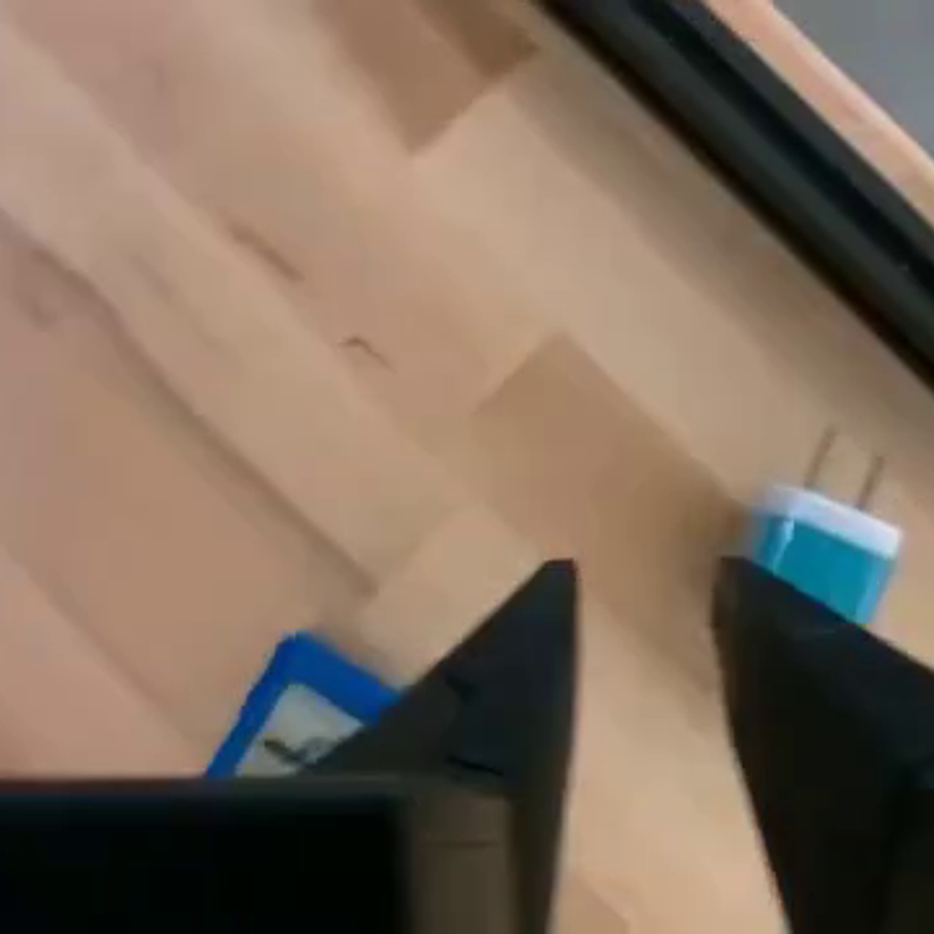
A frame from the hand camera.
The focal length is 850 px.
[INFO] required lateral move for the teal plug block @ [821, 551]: Right.
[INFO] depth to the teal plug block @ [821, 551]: 175 mm.
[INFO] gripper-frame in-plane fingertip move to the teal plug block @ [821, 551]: Right by 39 mm, down by 24 mm.
